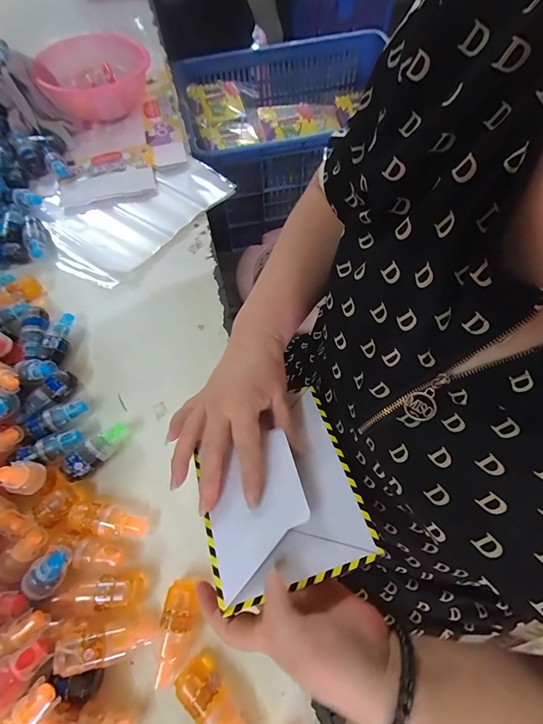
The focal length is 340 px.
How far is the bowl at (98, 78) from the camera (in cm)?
70.1
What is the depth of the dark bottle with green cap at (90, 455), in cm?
39.2
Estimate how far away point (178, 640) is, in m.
0.307
